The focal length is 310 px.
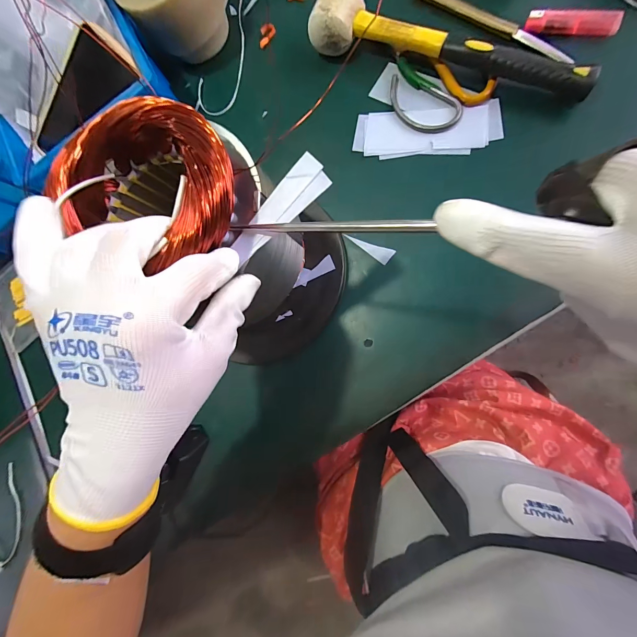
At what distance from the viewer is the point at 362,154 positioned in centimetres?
33.2

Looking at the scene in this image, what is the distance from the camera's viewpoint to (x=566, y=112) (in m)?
0.284

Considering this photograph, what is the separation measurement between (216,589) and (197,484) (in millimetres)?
1181

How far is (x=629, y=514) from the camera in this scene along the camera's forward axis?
1.159ft

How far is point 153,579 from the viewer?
1.137 meters

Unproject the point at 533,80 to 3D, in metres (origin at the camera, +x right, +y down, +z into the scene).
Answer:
(0.199, -0.220, 0.276)

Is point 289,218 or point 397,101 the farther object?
point 397,101

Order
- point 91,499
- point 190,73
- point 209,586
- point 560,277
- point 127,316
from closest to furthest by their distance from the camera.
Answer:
1. point 560,277
2. point 127,316
3. point 91,499
4. point 190,73
5. point 209,586

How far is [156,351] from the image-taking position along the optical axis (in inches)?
5.96

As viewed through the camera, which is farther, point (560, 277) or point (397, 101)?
point (397, 101)

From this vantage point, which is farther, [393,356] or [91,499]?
[393,356]

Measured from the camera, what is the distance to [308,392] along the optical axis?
33.1 cm

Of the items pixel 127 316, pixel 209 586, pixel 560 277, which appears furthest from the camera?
pixel 209 586

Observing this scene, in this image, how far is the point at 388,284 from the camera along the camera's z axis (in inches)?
12.57

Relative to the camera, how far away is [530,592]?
19.2 centimetres

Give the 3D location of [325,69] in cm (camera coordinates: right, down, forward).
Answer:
(0.8, -29.3, 35.7)

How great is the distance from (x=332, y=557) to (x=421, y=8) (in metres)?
0.664

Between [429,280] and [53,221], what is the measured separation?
0.288 metres

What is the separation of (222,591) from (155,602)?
22.8 centimetres

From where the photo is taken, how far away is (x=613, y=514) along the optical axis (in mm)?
331

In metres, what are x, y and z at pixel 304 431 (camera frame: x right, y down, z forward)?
(-0.014, 0.116, 0.330)

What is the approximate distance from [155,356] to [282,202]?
0.117 m

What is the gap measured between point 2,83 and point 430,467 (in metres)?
0.655
